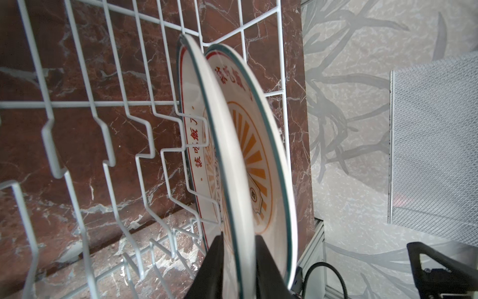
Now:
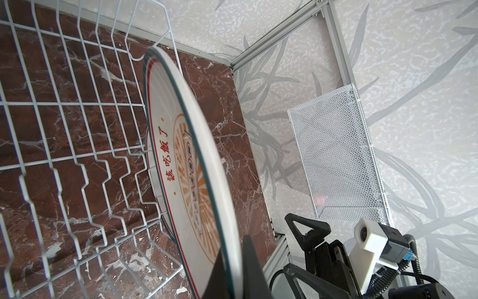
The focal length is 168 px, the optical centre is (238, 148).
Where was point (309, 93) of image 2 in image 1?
[419, 49]
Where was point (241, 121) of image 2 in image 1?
[302, 81]
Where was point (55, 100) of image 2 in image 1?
out of view
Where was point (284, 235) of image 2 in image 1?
[322, 221]
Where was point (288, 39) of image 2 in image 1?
out of view
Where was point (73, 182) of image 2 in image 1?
[97, 149]
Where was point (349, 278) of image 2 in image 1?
out of view
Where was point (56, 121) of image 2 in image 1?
[63, 37]
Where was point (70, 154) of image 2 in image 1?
[90, 102]
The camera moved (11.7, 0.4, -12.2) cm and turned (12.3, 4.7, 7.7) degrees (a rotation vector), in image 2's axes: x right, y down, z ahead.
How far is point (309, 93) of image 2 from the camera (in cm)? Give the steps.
In image 1: (419, 49)
Lens distortion: small, but non-square pixels can throw off triangulation
Estimated depth ≈ 59.8 cm
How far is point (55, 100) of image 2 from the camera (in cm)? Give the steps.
In image 1: out of view, so can't triangulate
Estimated depth ≈ 27.5 cm
